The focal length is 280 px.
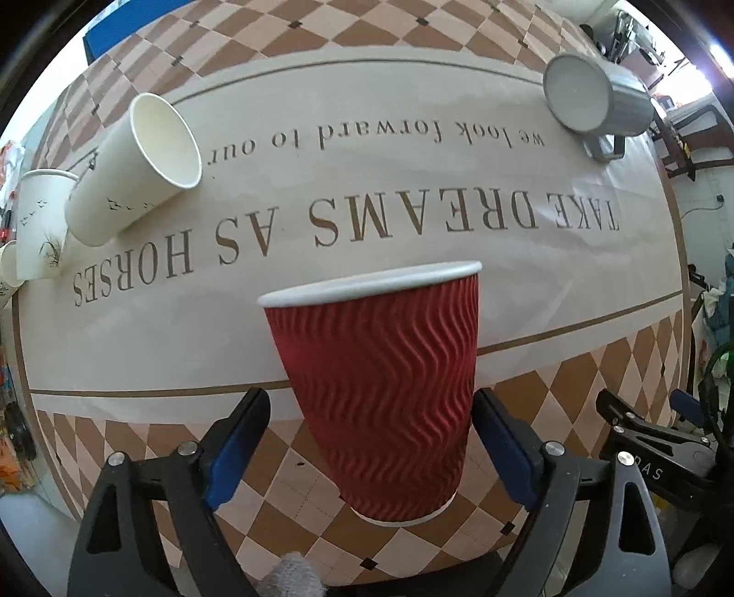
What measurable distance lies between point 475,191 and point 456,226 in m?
0.031

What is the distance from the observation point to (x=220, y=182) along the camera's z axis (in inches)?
5.95

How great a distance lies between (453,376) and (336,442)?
1.80 inches

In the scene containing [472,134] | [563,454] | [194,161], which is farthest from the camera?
[472,134]

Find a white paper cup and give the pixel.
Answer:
(133, 170)

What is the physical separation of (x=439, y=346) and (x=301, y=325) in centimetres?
4.0

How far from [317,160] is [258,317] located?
0.337 ft

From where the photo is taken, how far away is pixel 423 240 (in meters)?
0.162

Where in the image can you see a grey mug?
[596,96]

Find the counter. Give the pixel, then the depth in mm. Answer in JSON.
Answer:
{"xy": [413, 193], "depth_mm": 160}

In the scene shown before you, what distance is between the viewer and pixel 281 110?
15.3 cm

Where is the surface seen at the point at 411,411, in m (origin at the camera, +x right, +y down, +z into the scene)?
(0.013, 0.031, 0.083)

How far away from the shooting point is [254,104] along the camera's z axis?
0.151 m

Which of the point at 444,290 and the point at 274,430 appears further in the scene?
the point at 274,430

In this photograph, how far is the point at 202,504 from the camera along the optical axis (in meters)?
0.049

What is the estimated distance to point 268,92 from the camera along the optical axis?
0.151 m

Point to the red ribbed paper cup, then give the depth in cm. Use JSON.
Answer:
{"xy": [380, 390], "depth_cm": 8.0}

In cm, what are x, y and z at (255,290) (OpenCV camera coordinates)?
(-6.5, -1.2, 15.4)

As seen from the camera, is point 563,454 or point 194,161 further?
point 194,161

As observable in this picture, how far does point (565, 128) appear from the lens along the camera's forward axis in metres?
0.170

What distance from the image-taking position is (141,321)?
0.148 m
